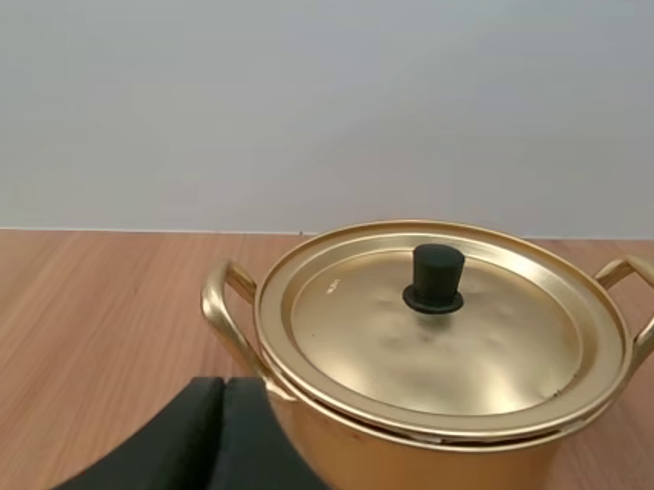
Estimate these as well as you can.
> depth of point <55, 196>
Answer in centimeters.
Somewhere near 48.9 cm.
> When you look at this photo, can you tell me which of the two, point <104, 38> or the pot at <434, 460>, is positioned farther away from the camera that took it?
I'd go with point <104, 38>.
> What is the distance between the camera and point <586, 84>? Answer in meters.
0.449 m.
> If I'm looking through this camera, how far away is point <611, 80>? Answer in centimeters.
Roughly 44.7 cm from the viewpoint.
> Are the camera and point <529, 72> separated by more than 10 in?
Yes.
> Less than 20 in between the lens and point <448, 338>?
Yes.
